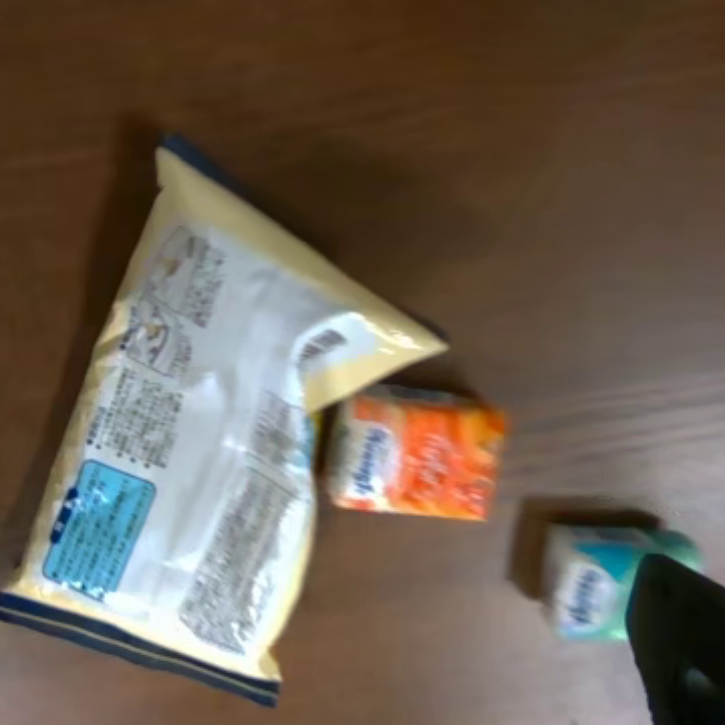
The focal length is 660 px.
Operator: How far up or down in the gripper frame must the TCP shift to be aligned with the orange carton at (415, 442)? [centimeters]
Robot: down by 8.6 cm
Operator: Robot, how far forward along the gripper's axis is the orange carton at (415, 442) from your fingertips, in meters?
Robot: 0.175 m
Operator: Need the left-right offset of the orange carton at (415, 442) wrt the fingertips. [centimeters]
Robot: right by 4.6 cm
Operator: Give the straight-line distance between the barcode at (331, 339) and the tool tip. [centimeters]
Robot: 15.7 cm
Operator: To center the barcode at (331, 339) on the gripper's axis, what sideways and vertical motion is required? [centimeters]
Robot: right by 0.8 cm, down by 2.8 cm
